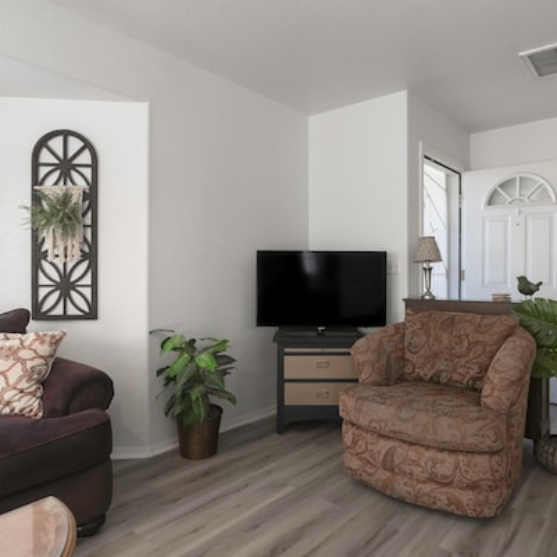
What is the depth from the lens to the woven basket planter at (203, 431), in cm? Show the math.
Opposite edges: (209, 404), (209, 457)
Physical size across the line of sight ≈ 32.4 cm
Size in the image = 457 - 404 = 53 px
Focal length ≈ 430 px
Distance from the camera = focal length · physical size / size in the image = 430 · 32.4 / 53 = 262.9 cm
